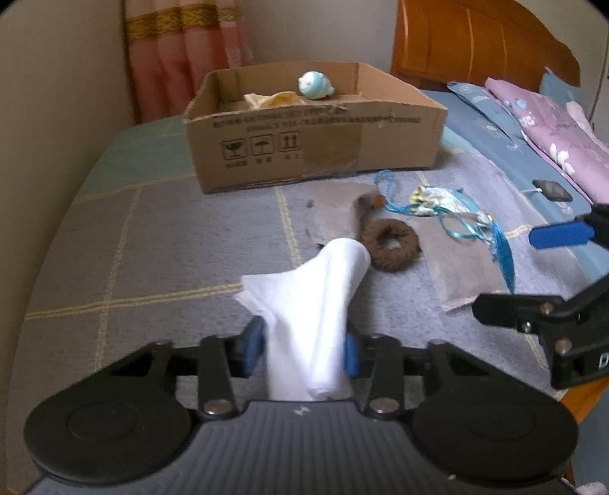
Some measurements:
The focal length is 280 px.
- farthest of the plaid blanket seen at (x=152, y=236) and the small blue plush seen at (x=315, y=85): small blue plush
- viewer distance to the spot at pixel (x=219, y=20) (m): 0.49
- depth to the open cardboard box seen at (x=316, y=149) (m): 0.25
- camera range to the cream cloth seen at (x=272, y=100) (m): 0.33
